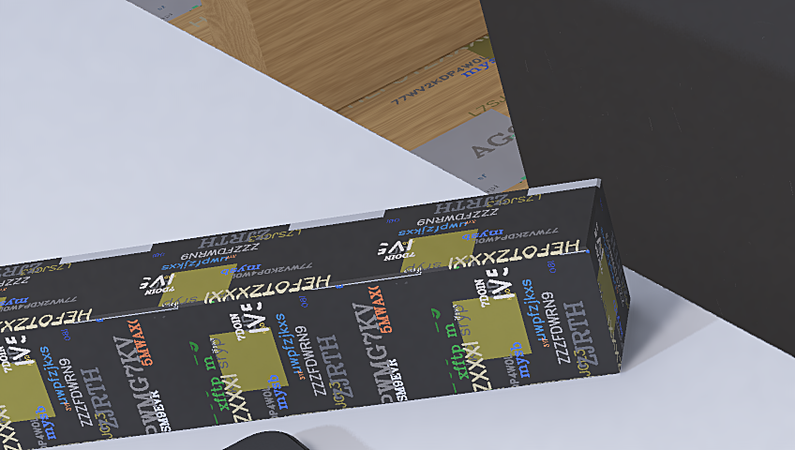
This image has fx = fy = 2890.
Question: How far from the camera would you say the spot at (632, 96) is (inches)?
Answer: 49.1 inches

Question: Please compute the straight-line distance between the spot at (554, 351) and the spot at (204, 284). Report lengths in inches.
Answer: 4.0 inches

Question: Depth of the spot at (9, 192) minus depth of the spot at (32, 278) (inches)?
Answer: 6.0 inches

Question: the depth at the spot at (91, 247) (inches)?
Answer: 37.7 inches

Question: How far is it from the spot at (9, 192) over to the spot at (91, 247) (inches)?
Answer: 2.5 inches

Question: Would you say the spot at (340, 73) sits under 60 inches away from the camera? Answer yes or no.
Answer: No

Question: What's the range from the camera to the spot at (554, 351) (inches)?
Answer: 31.8 inches

